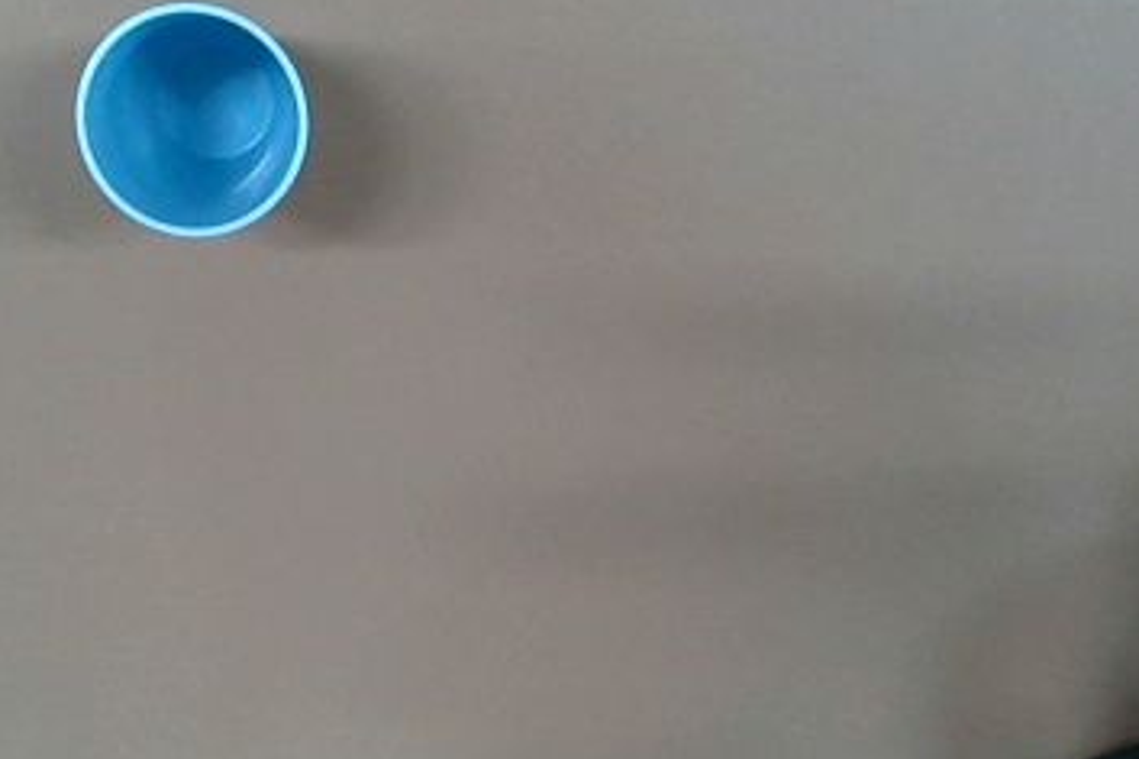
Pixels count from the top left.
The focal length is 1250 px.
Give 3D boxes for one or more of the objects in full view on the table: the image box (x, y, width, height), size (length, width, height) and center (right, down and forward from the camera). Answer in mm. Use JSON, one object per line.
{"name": "blue cup", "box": [77, 3, 233, 236], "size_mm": [79, 74, 92], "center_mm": [-140, -103, 471]}

